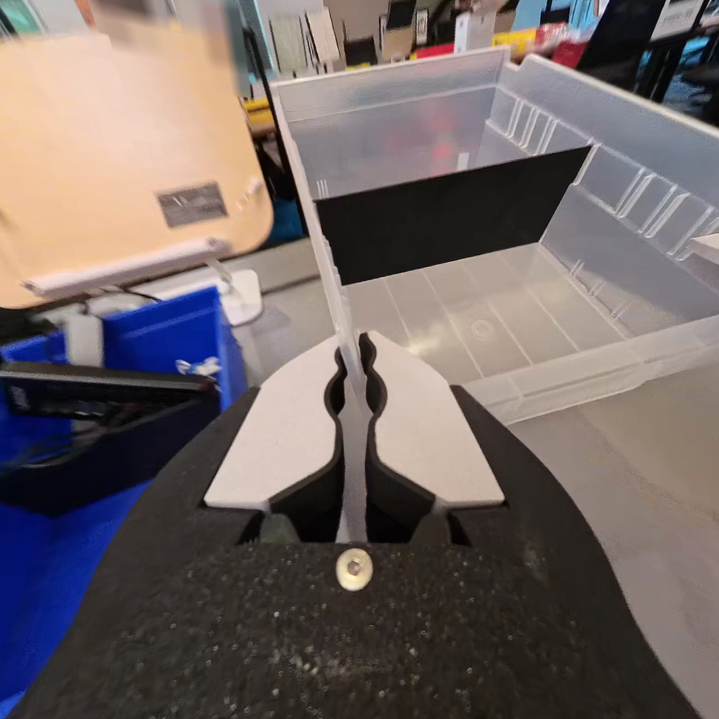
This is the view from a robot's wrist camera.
nearer of the white stand at (241, 296) and the blue bin at (148, 350): the blue bin
3D distance between the black divider at (439, 218) and the white stand at (241, 296): 381 mm
point (513, 336) camera range: 217 mm
line length point (537, 40) to the blue bin at (148, 350): 3248 mm
the black divider at (439, 218) distance to camera: 221 mm
point (619, 298) range from camera: 213 mm
measured depth of point (374, 263): 241 mm
